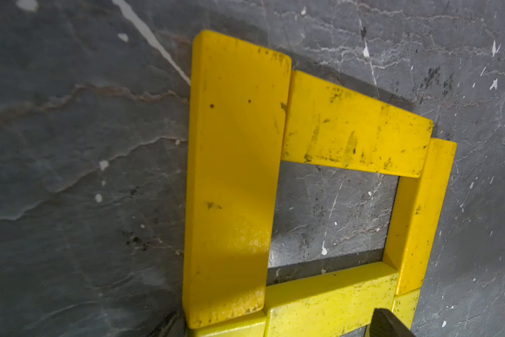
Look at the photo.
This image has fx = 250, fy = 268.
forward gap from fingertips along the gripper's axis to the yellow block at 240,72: 2 cm.
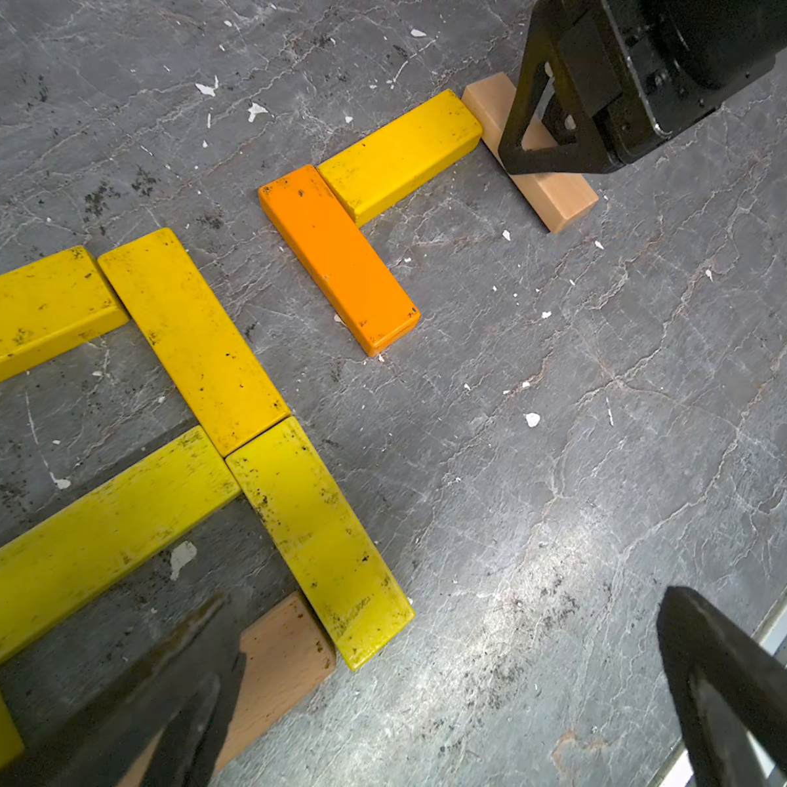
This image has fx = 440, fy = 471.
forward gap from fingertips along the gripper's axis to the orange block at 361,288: 13 cm.
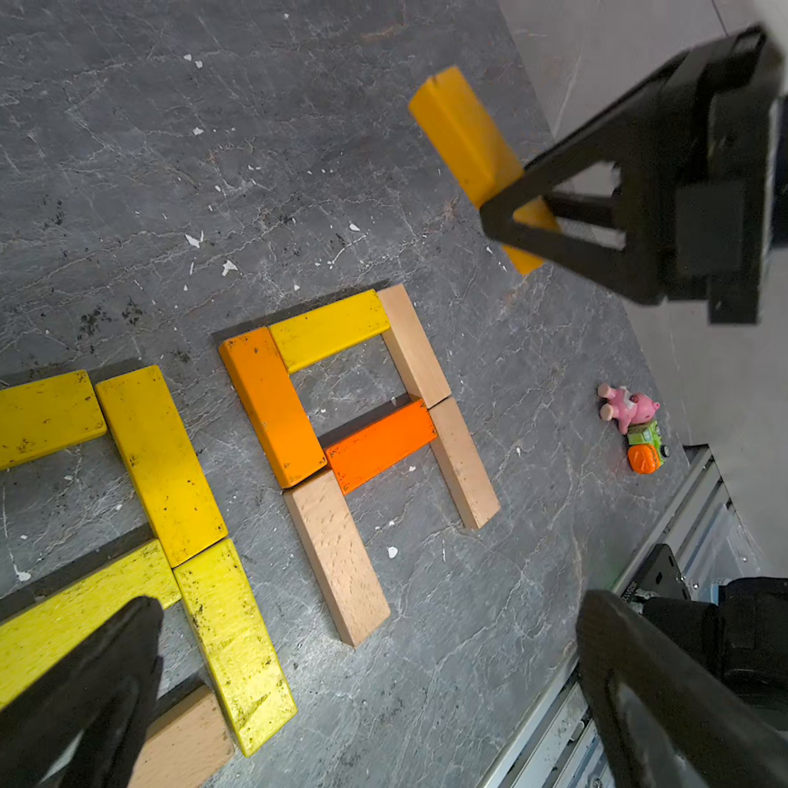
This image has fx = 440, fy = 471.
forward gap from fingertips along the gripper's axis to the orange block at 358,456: 17 cm.
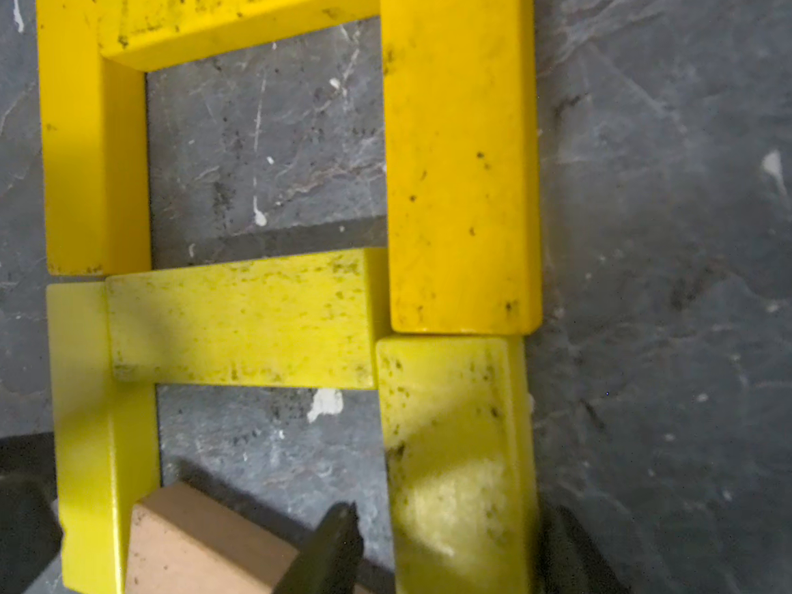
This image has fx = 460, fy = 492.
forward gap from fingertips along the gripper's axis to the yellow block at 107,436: 3 cm.
